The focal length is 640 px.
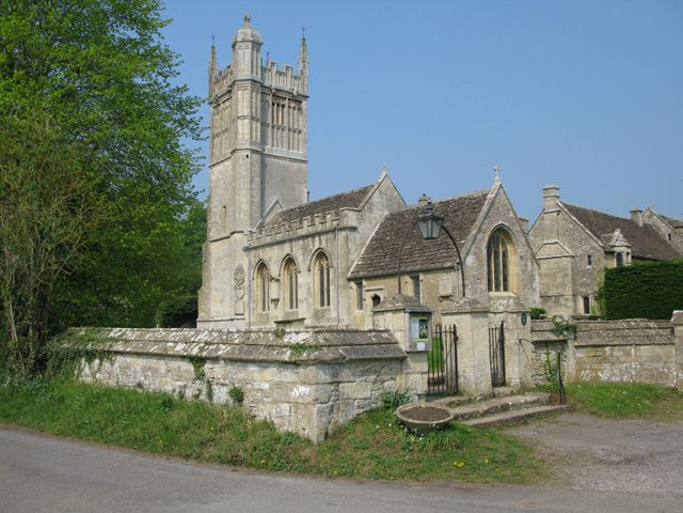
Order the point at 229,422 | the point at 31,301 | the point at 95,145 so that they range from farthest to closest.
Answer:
the point at 95,145 → the point at 31,301 → the point at 229,422

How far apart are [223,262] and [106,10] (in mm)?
23240

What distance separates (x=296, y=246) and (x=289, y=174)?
31.4 feet

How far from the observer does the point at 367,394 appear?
9.09 meters

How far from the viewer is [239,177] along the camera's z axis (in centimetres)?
3981

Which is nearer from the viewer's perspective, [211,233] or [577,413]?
[577,413]

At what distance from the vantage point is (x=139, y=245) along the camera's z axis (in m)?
17.8

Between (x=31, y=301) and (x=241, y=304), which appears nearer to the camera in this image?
(x=31, y=301)

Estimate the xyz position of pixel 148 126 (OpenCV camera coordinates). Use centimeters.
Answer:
(-532, -358, 1756)

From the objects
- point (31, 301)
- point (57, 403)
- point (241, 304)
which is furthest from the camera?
point (241, 304)

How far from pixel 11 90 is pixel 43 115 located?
7.27 ft

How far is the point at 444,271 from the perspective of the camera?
1032 inches

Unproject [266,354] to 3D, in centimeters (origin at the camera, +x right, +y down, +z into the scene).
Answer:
(-108, 140, 916)

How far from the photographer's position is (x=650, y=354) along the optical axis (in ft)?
49.8

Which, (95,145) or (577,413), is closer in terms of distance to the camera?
(577,413)

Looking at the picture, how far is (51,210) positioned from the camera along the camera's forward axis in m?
14.0

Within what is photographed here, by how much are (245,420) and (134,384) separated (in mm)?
3911

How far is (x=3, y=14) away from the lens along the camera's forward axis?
55.8ft

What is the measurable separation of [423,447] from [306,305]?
25.2m

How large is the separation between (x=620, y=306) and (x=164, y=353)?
28.3m

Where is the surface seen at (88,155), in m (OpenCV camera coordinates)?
(-6.70, -2.67, 16.83)

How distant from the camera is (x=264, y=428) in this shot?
8.95 meters

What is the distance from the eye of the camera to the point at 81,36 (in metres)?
18.2
